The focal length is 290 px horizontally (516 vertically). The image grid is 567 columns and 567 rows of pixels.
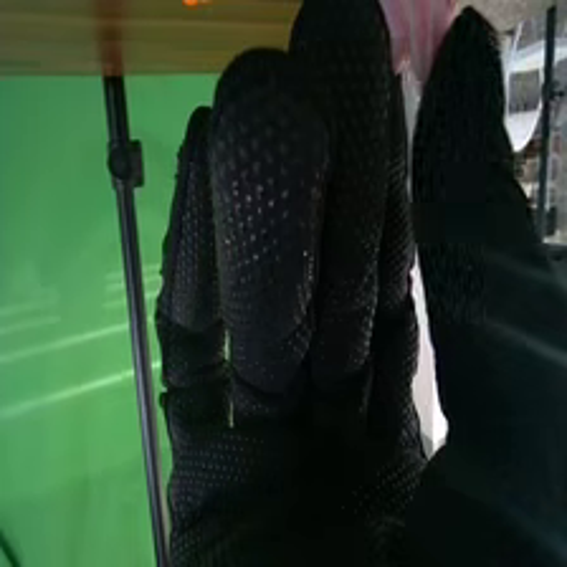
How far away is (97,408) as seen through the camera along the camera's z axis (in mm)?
1107

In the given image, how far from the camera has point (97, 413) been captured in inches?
43.65

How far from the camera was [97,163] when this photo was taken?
3.400 feet

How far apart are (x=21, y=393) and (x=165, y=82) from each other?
0.81 m

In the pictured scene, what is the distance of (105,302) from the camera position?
108.5 centimetres

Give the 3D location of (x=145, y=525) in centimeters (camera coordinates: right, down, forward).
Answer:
(-60.2, 58.6, 121.3)

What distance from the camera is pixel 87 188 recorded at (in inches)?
40.65

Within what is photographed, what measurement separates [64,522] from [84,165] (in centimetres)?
77.9

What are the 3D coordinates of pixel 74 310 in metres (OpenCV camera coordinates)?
(-0.783, 0.059, 1.048)

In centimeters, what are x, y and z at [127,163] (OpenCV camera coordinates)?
(-18.6, -7.8, 33.3)

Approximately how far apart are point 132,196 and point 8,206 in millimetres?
967

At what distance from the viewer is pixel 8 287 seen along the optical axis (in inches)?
38.13

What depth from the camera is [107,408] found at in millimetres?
1121

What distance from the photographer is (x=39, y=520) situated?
1.07 metres

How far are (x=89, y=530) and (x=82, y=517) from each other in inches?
1.72

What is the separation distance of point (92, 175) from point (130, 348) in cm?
38.8

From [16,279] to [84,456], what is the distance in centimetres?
43.4

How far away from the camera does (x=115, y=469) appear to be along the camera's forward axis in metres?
1.15

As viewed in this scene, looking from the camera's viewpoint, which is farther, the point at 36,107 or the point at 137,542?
the point at 137,542
